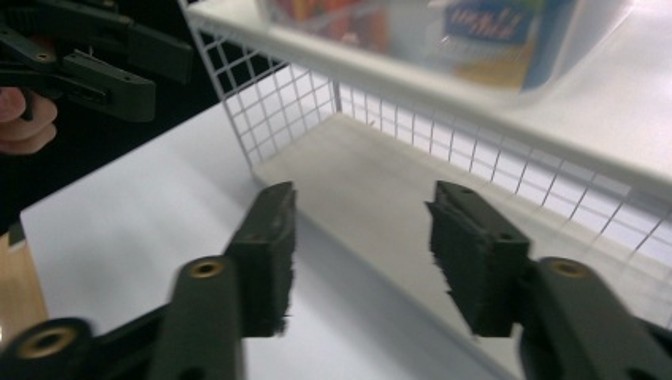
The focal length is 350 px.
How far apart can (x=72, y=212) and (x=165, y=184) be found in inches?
4.87

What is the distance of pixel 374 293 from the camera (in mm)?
306

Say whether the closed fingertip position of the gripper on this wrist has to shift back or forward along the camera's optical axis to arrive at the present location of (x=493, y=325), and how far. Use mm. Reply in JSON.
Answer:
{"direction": "back", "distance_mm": 37}

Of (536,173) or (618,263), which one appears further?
(536,173)

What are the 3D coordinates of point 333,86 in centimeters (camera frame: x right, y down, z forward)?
(-0.2, -14.7, 49.1)

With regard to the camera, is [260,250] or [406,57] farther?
[406,57]

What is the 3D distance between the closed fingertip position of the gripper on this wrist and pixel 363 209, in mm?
243

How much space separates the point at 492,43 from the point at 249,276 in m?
0.12

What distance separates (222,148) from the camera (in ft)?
1.61

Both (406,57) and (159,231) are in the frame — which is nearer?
(406,57)

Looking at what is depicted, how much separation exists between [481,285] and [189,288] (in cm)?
5.8

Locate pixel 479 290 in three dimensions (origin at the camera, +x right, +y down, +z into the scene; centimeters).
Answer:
(3.1, 2.2, 7.3)

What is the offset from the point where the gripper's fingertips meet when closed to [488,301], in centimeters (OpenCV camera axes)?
(2.4, 1.7, -3.9)

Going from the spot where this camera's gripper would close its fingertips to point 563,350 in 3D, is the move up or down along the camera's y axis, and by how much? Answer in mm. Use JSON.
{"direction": "down", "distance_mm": 18}

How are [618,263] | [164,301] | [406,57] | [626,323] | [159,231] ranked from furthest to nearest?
[159,231] → [164,301] → [618,263] → [406,57] → [626,323]

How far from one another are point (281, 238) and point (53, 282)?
0.43 metres

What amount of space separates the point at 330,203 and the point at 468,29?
255mm

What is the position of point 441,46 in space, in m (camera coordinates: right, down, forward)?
(0.044, -0.059, 0.141)

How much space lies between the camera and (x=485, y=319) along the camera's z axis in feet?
0.24

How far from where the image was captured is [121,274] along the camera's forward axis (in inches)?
14.26

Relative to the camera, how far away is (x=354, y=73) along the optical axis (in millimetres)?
179

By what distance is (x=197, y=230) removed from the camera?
390 mm

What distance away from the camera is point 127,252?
1.256ft

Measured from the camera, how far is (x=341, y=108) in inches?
19.60

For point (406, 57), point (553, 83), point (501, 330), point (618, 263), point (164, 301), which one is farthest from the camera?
point (164, 301)

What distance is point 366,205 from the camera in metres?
0.36

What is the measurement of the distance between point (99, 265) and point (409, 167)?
0.36 metres
